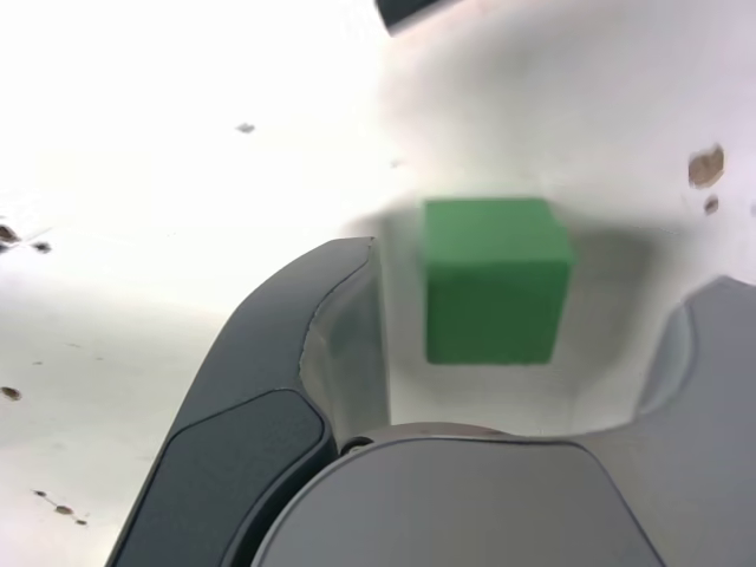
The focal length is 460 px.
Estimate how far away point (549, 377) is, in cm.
20.3
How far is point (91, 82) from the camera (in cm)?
14.2
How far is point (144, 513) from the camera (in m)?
0.060
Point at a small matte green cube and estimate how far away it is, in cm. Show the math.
Position in the image: (517, 245)
Edge pixels: (427, 281), (568, 281)
Apparent span = 568 − 427 = 141 px
True span ≈ 3.7 cm
Depth = focal length × true span / apparent span = 460 × 3.7 / 141 = 12.1 cm
